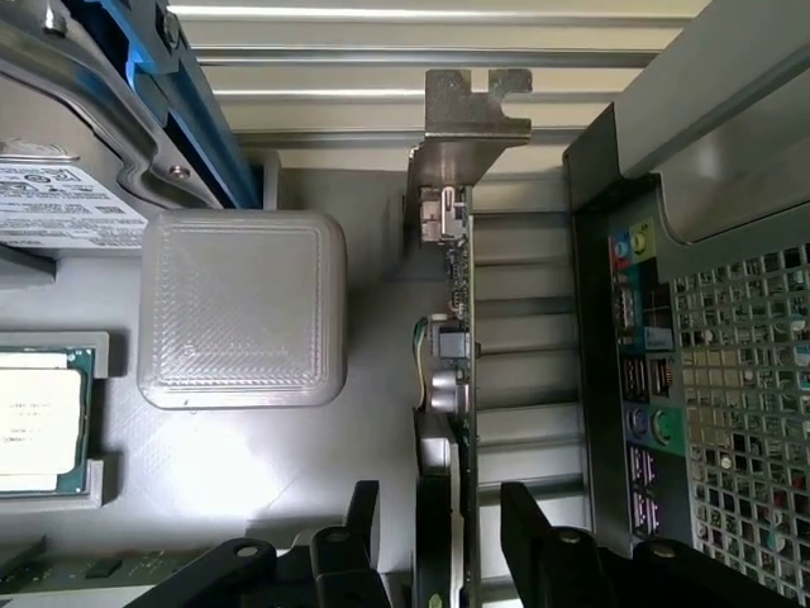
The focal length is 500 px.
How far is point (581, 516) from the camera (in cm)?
21.5
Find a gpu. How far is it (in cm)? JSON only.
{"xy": [458, 367], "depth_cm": 13.3}
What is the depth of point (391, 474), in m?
0.205
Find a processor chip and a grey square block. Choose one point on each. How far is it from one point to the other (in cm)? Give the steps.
Processor chip: at (38, 418), depth ≈ 17.9 cm
Grey square block: at (242, 312), depth ≈ 6.7 cm
Gap across the image ≈ 11.7 cm
Depth gap = 17.9 - 6.7 = 11.2 cm
Straight-line distance = √(gap across the image² + depth gap²) = √(11.7² + 11.2²) = 16.2 cm
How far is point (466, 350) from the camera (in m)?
0.129
